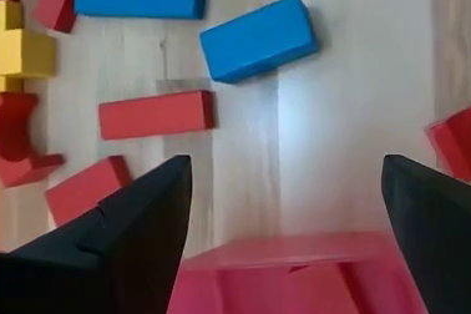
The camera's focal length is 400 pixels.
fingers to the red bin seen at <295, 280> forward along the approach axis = 8.2 centimeters
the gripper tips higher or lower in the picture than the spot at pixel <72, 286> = Higher
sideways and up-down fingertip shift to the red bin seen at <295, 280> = Right 1.7 centimeters, down 11.3 centimeters
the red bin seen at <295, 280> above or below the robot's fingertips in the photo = Below
